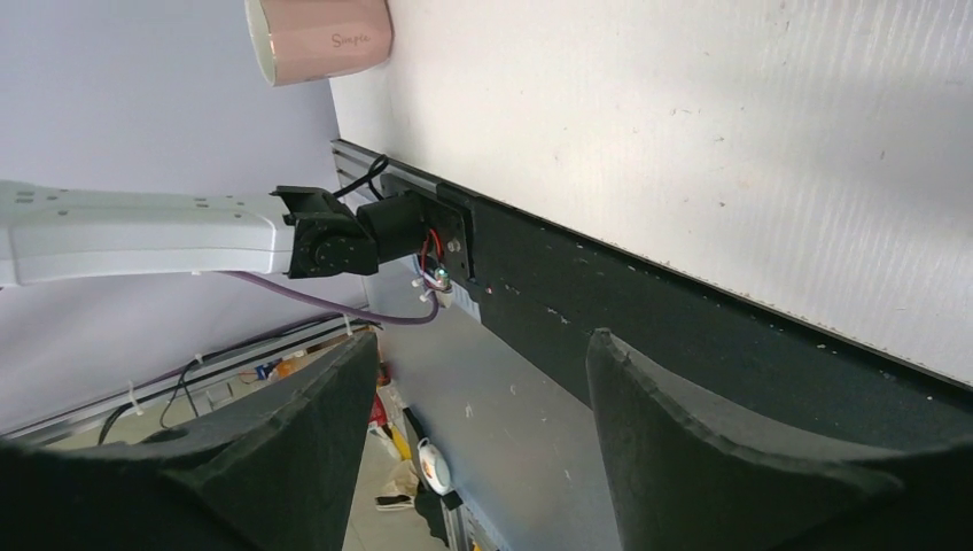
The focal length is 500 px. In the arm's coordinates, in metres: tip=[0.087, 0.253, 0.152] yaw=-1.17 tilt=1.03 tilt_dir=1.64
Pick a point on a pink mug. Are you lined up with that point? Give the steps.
Pink mug: at (322, 39)
Where the gripper would land if lowered vertically: (759, 221)
Gap right in the image ≈ -0.360 m
Gap up in the image ≈ 0.033 m
Image right, in the arm's axes = (cos(yaw), sin(yaw)) = (cos(-1.17), sin(-1.17)) = (0.390, -0.921)
Image up, in the arm's axes = (-sin(yaw), cos(yaw)) = (0.921, 0.390)
Move = gap right * image right + gap up * image up = -0.360 * (0.390, -0.921) + 0.033 * (0.921, 0.390) = (-0.110, 0.344) m
Target = tip + move = (0.087, 0.253) + (-0.110, 0.344) = (-0.023, 0.597) m
Distance to move = sqrt((-0.110)^2 + 0.344^2) = 0.361 m
Lined up (within 0.02 m)? 0.361 >= 0.02, so no
